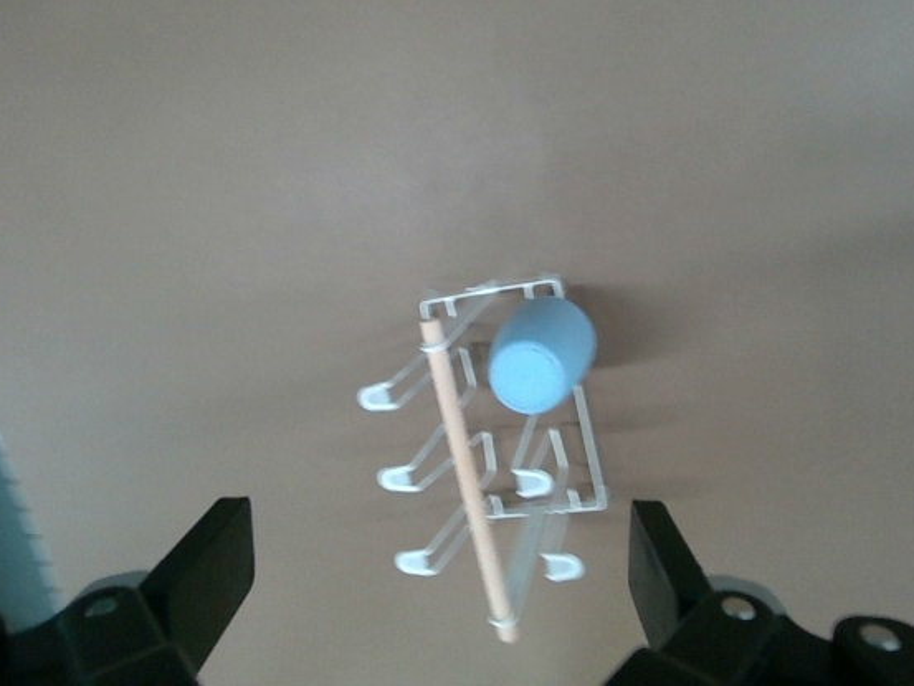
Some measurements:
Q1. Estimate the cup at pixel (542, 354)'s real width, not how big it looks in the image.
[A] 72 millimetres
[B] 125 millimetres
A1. A

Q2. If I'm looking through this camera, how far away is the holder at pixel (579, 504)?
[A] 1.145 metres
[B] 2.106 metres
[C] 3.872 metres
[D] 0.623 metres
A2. D

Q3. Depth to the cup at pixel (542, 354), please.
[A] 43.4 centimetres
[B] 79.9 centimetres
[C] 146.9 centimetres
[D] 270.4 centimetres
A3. A

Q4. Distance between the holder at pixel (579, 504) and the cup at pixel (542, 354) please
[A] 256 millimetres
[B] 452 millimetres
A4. A

